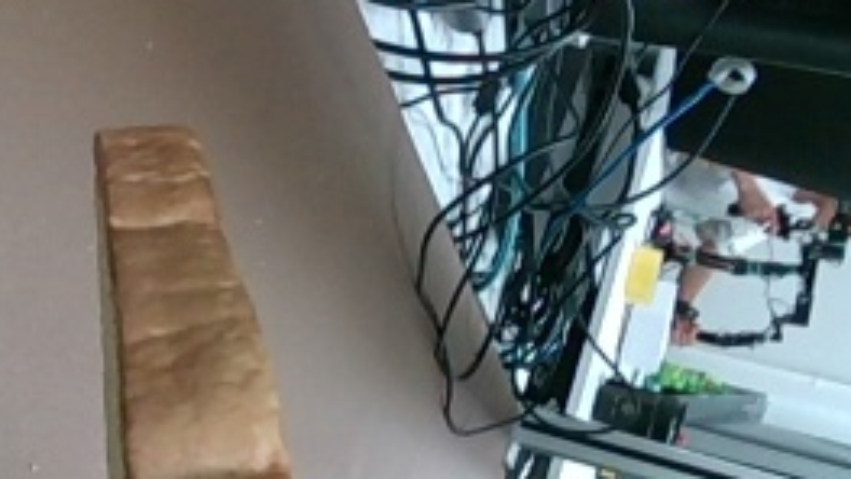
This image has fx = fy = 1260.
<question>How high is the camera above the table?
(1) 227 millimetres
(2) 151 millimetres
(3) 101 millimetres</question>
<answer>(1) 227 millimetres</answer>
